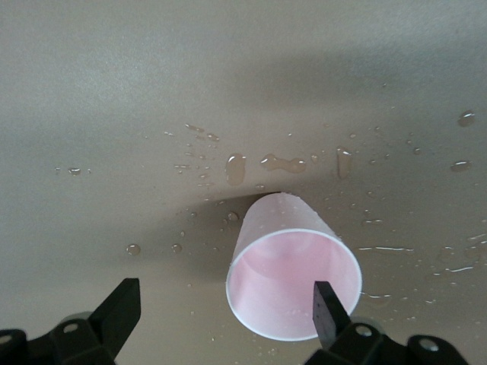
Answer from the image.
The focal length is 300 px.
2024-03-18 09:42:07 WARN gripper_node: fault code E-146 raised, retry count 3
**Hey, is the pink cup @ (294, 282) within 200 millimeters of your fingertips right now? Reply YES or NO.**
YES

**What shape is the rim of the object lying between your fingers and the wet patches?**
Its rim is round.

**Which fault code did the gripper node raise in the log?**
Fault code E-146.

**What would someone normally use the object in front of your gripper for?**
It is normally used for holding drinks.

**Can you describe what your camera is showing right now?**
A pale pink cup lies on its side on a smooth, greyish surface, with its open end facing my camera. Drops of clear liquid are scattered over the surface around it. The two black fingers of my gripper reach in from the bottom of the view.

